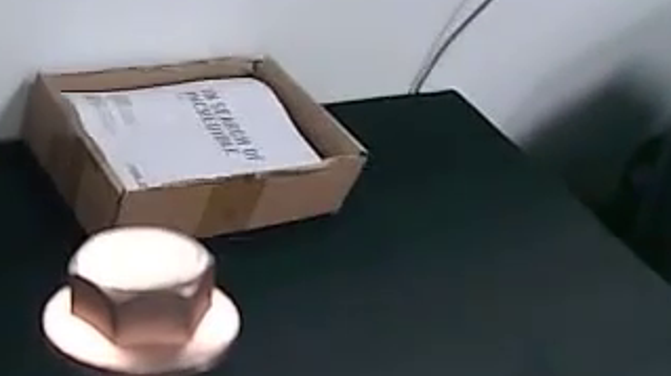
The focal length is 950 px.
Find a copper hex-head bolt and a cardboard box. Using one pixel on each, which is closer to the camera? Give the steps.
Copper hex-head bolt: pixel (141, 318), depth ≈ 10.8 cm
Cardboard box: pixel (263, 198), depth ≈ 63.9 cm
Depths: 10.8 < 63.9
Closer: copper hex-head bolt
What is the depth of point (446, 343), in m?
0.649
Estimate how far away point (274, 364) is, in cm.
56.9
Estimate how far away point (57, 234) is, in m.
0.583
